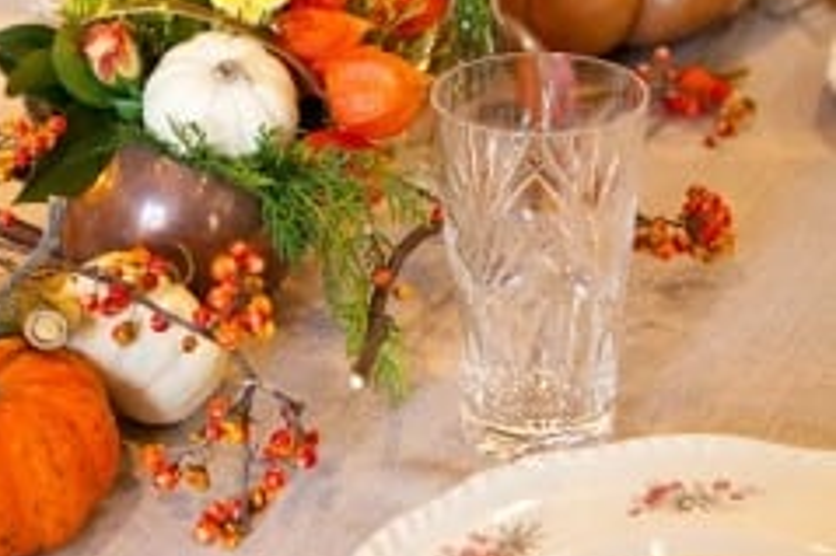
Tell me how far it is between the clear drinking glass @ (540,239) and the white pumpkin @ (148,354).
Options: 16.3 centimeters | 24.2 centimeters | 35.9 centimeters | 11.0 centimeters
16.3 centimeters

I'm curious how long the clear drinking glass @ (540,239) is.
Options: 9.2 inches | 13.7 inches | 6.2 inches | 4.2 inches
6.2 inches

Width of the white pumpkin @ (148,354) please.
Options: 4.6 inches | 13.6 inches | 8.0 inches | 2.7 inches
2.7 inches

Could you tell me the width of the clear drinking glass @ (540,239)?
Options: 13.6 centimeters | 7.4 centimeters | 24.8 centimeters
7.4 centimeters

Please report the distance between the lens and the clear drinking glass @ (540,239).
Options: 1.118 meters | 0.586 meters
1.118 meters

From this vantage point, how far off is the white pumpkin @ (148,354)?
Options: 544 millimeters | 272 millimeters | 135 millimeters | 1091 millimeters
1091 millimeters

